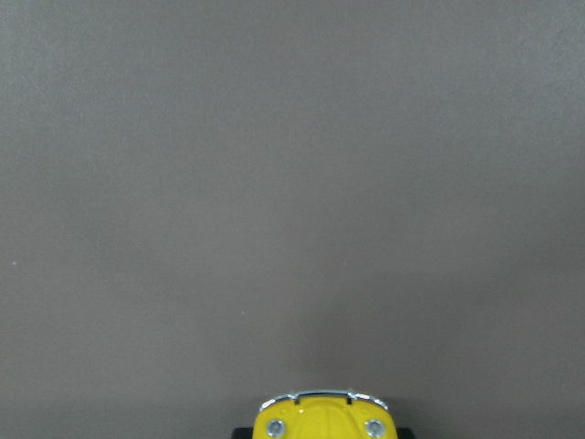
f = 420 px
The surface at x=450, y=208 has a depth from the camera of 180 mm.
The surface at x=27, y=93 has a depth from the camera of 175 mm.
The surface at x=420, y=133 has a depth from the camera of 179 mm.
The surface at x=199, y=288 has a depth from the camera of 178 mm.
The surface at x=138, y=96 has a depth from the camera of 176 mm.
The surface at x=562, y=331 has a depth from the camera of 182 mm.
